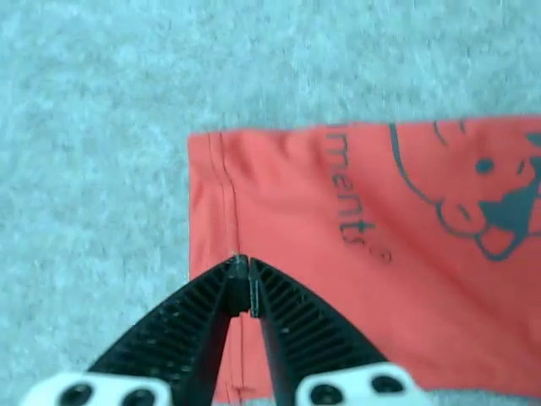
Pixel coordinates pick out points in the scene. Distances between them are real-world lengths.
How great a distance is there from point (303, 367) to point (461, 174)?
169 millimetres

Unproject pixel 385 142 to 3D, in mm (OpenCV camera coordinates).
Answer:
(69, -32, 214)

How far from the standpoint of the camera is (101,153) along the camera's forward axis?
0.228 metres

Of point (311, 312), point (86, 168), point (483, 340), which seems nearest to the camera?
point (311, 312)

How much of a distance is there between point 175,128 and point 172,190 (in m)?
0.036

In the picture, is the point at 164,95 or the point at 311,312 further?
the point at 164,95

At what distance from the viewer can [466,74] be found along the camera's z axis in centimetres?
21.4

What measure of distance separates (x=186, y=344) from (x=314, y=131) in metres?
0.155

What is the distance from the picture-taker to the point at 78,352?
0.720 feet

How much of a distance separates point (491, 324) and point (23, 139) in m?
0.284

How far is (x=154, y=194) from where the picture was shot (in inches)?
8.79

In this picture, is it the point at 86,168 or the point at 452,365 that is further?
the point at 86,168

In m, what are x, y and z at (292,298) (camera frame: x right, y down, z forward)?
(0.008, 0.027, 0.106)

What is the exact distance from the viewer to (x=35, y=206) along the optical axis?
229mm

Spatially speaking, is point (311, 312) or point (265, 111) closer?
point (311, 312)

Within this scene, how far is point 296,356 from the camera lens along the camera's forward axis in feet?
0.279

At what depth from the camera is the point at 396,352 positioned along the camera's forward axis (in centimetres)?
20.4

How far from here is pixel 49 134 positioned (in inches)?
9.12

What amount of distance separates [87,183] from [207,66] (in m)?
0.099

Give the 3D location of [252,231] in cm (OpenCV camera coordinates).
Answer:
(-0.5, 1.8, 21.6)

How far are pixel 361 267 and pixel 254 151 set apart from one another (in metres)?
0.088

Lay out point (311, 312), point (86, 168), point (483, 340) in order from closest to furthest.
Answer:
point (311, 312)
point (483, 340)
point (86, 168)

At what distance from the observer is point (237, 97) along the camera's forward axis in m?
0.224
